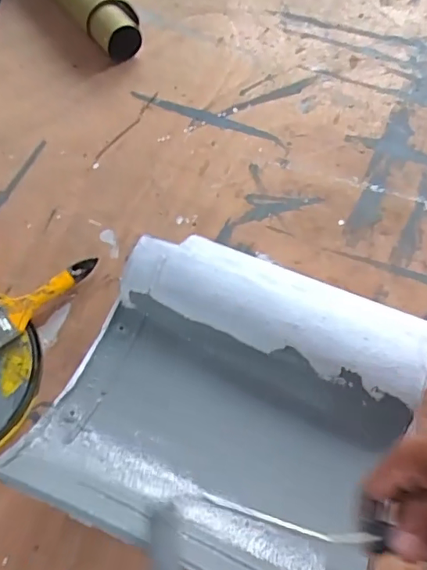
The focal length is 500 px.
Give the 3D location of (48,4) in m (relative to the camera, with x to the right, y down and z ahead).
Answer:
(-0.262, -0.447, 0.779)

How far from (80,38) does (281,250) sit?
1.477 ft

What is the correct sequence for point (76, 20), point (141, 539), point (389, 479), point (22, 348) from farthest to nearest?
point (76, 20) → point (22, 348) → point (141, 539) → point (389, 479)

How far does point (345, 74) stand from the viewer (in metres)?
0.717

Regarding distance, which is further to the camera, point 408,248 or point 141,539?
point 408,248

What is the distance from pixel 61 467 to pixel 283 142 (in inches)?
18.60

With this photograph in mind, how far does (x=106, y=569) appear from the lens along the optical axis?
1.533 feet

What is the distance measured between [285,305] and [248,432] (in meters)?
0.130

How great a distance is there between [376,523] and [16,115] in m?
0.672

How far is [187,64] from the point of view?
740 mm

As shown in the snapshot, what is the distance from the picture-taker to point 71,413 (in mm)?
495

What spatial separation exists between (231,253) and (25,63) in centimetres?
46.9

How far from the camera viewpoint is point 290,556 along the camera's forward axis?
1.376ft

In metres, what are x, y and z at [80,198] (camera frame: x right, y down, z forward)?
(-0.172, -0.113, 0.647)

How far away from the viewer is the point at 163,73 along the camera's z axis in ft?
2.425

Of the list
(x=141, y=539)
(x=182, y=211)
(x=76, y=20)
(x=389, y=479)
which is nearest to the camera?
(x=389, y=479)

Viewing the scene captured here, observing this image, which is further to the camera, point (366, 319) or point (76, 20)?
point (76, 20)

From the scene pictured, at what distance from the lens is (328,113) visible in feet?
2.246

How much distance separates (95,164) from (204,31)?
294mm

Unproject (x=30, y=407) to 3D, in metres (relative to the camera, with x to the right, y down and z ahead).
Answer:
(-0.193, 0.128, 0.533)

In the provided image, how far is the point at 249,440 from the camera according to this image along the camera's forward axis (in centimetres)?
49.9

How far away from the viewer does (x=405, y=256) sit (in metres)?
0.590
